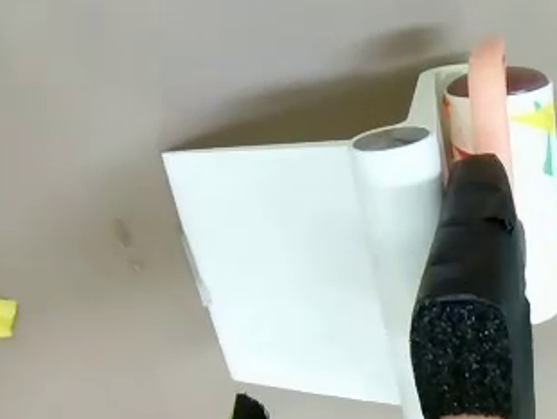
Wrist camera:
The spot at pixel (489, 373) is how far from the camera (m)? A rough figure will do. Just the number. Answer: 0.12
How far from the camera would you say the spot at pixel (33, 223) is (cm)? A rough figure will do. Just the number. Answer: 24
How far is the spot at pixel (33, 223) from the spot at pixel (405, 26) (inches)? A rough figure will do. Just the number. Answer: 7
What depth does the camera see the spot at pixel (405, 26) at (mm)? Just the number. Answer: 266
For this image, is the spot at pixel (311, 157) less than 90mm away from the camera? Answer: No
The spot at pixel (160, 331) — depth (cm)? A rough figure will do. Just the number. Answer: 26
